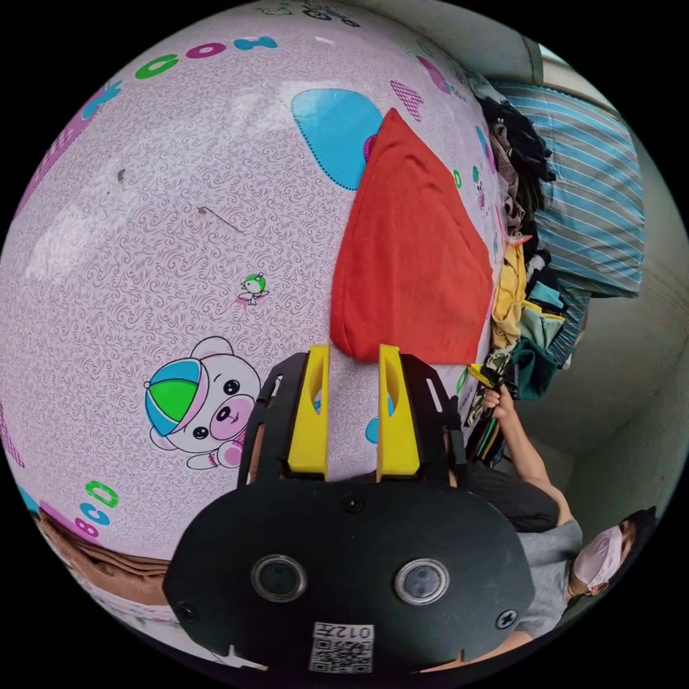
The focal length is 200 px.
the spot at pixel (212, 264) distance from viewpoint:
105 millimetres
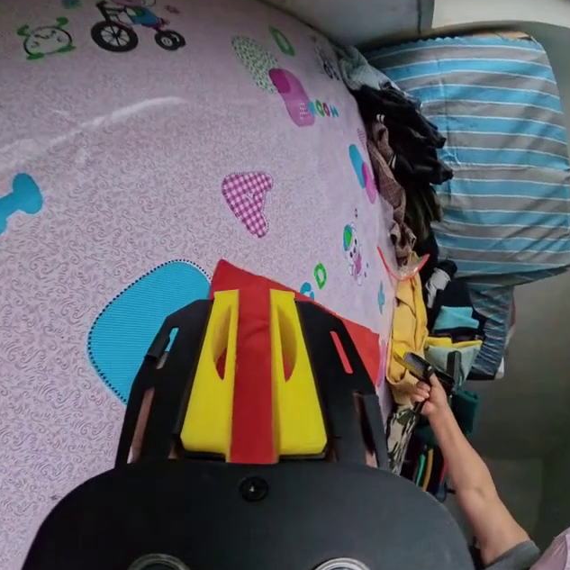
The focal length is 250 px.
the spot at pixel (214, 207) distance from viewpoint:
235 millimetres
